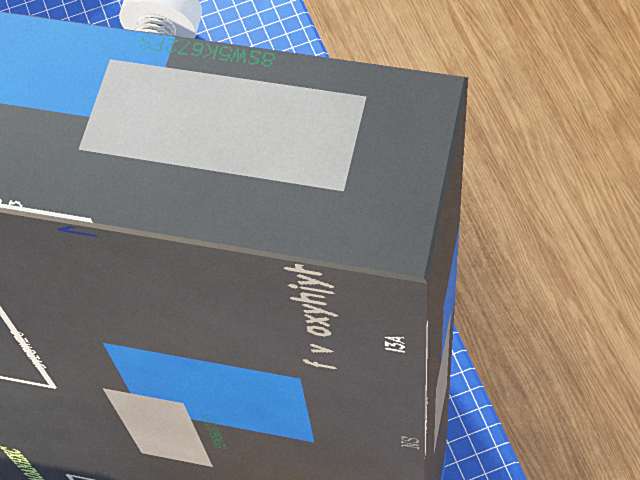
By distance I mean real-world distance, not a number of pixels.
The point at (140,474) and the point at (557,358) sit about 94 cm from each other.
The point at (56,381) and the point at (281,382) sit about 8 cm from each other.
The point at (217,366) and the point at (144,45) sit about 9 cm from each other.
